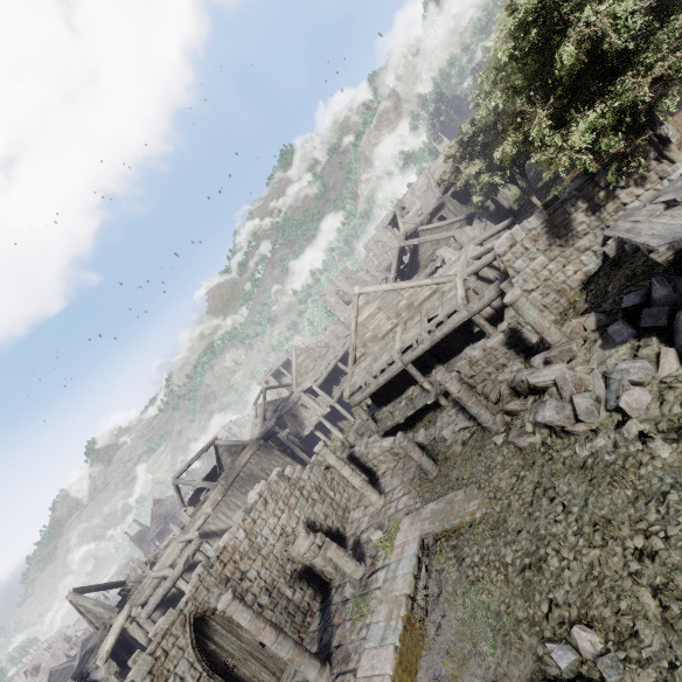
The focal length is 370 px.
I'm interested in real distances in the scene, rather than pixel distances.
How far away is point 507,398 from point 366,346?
10.2 m

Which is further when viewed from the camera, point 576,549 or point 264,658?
point 264,658

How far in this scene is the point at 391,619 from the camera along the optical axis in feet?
33.8

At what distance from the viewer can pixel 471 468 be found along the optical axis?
42.2ft

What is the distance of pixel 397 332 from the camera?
20.2 m

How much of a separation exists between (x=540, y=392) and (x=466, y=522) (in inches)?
183

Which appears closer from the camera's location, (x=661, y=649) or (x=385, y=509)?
(x=661, y=649)

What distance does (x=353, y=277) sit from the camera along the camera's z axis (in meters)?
52.5

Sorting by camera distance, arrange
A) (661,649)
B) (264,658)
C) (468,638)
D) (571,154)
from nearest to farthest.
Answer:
(661,649), (468,638), (571,154), (264,658)

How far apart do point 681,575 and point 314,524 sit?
13.8 m

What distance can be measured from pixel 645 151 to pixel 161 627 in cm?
2038

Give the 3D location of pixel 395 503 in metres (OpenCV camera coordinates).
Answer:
(2.37, 7.10, 16.01)

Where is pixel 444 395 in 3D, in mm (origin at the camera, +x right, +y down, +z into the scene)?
(5546, 2939, 19883)

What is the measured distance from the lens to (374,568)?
44.8 ft

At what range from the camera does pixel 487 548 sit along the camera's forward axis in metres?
9.92

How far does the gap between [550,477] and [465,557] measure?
3.38m

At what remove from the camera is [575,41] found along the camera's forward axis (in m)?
9.27

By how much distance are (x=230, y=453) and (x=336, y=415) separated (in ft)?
35.2

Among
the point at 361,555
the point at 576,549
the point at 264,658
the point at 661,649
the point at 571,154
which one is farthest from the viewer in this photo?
the point at 361,555

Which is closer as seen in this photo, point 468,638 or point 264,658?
point 468,638

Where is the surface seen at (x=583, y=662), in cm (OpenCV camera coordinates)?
(433, 575, 646)

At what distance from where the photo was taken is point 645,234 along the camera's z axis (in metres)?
7.18

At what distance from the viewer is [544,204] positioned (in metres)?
12.4
